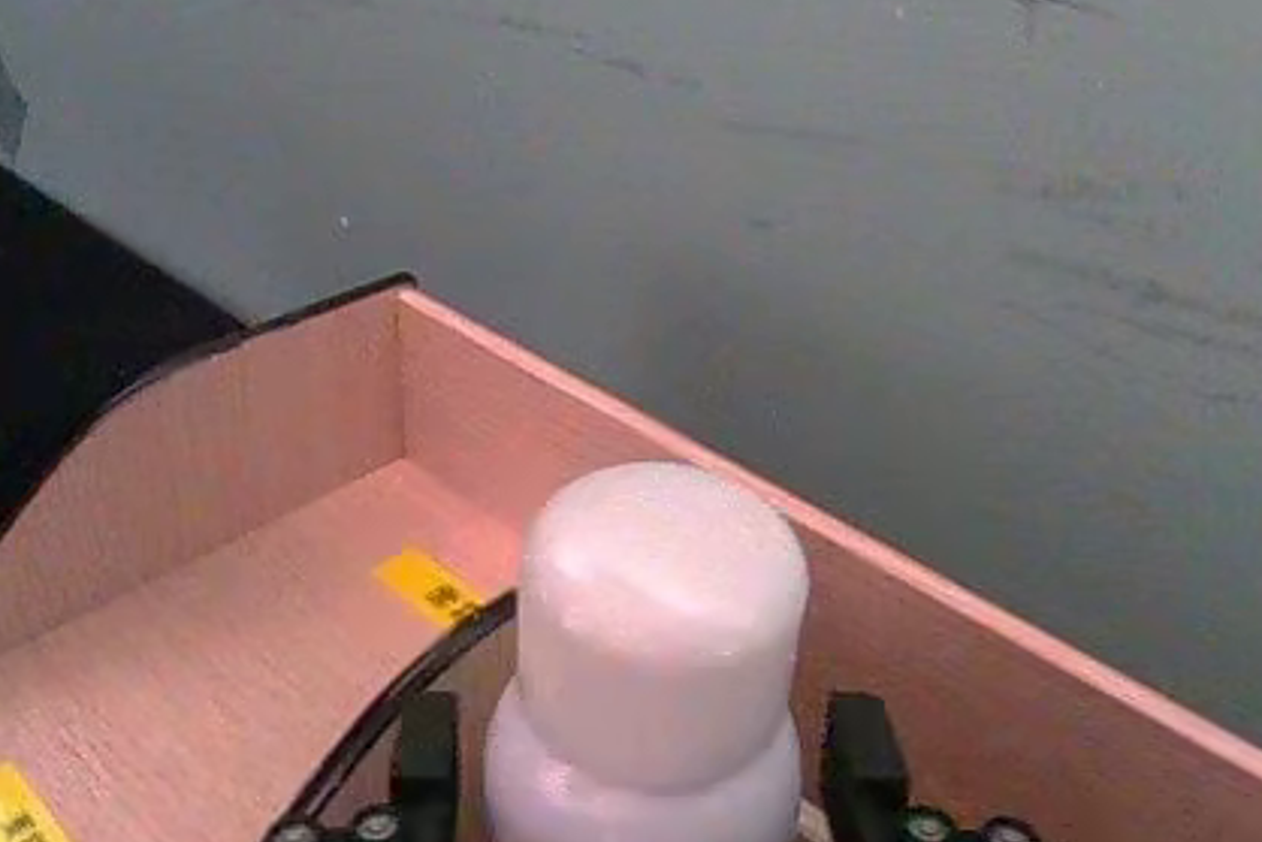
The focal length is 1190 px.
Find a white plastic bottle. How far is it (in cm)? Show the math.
Position in the image: (644, 755)
Opposite edges: (489, 727), (794, 740)
Size in pixels = sqrt((794 - 489)^2 + (740 - 727)^2) = 305 px
Real size: about 3.8 cm
Depth = focal length * real size / size in pixels = 1190 * 3.8 / 305 = 14.8 cm
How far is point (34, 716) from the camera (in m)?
0.255
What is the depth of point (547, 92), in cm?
38.5
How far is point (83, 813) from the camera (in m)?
0.235
